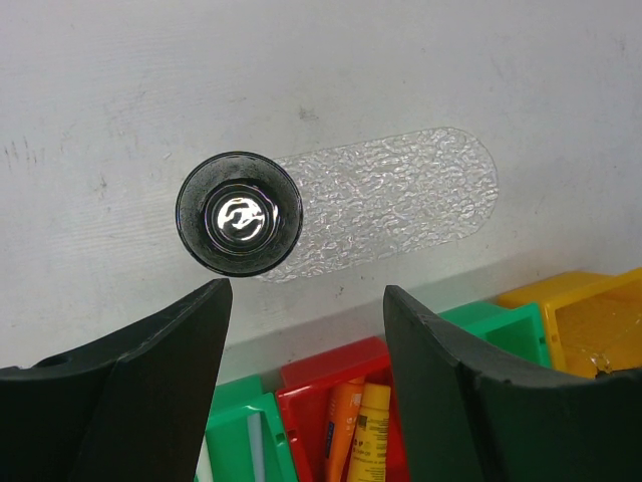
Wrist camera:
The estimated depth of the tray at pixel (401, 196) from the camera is 400 mm.
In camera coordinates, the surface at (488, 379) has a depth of 62 mm.
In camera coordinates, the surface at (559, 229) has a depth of 440 mm.
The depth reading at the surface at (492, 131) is 419 mm.
